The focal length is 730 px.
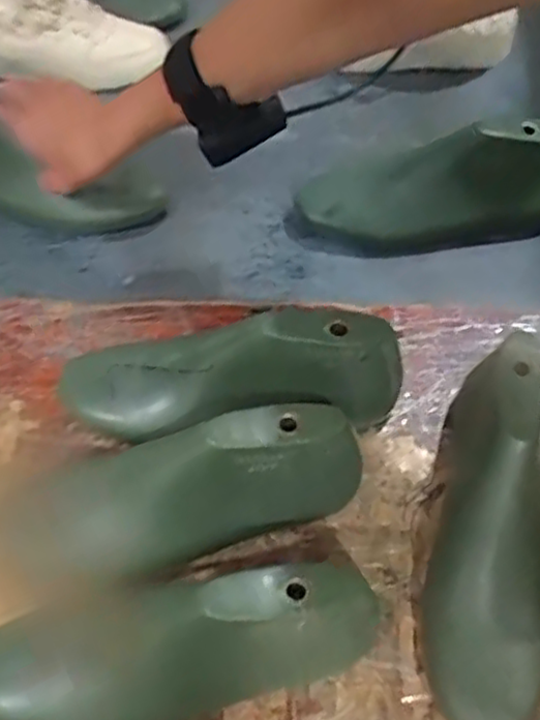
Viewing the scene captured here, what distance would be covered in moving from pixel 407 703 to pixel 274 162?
0.484 metres

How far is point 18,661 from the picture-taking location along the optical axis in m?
0.450

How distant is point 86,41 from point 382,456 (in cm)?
55.4

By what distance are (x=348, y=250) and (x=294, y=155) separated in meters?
0.115

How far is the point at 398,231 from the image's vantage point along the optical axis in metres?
0.668

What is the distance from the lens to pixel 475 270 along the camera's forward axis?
0.680m

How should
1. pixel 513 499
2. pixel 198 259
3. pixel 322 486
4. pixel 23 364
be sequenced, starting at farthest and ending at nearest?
pixel 198 259 → pixel 23 364 → pixel 322 486 → pixel 513 499

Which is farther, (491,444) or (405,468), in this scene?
(405,468)

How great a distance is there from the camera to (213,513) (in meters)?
0.465

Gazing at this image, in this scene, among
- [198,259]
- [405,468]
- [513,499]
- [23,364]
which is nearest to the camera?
[513,499]

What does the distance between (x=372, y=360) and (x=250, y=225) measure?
0.261 m

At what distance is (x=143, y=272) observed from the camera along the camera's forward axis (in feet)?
2.229

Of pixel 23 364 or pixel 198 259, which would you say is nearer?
pixel 23 364

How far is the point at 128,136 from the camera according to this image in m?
0.545

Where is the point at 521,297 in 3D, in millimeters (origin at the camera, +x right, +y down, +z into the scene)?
(232, -57, 676)

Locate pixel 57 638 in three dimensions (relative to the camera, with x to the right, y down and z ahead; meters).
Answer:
(-0.135, 0.178, 0.461)

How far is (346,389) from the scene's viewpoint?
0.504 meters

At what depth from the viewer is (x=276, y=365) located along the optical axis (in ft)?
1.630

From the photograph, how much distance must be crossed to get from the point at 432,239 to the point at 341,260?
0.281 ft

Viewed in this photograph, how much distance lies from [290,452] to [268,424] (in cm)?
2.2

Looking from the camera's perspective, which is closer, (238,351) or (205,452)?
(205,452)

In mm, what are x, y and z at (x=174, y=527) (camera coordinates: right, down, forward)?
(-61, 107, 466)

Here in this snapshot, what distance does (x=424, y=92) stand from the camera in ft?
2.504
